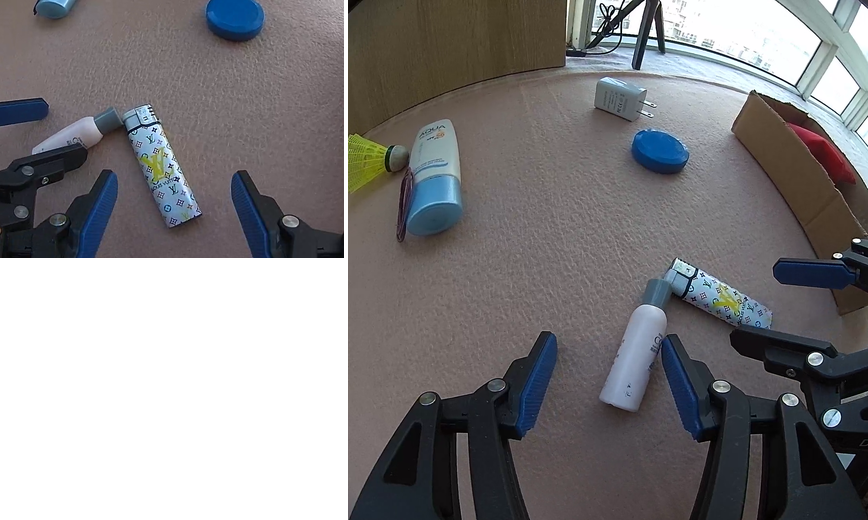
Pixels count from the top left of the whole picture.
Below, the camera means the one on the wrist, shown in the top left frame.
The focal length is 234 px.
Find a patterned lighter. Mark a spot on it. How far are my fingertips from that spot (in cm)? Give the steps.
Where the fingertips would meet: at (175, 178), depth ≈ 12.9 cm
Patterned lighter: at (161, 166), depth ≈ 14.0 cm
Ahead = object depth − fingertip depth = 14.0 − 12.9 = 1.1 cm
Right of the fingertips ≈ -0.8 cm
Down from the fingertips ≈ -0.5 cm
Distance = √(ahead² + right² + down²) = √(1.1² + (-0.8)² + (-0.5)²) = 1.4 cm
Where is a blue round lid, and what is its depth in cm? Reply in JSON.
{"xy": [235, 16], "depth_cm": 17.3}
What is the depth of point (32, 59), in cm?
20.3
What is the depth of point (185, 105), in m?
0.165
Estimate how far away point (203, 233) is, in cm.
13.3
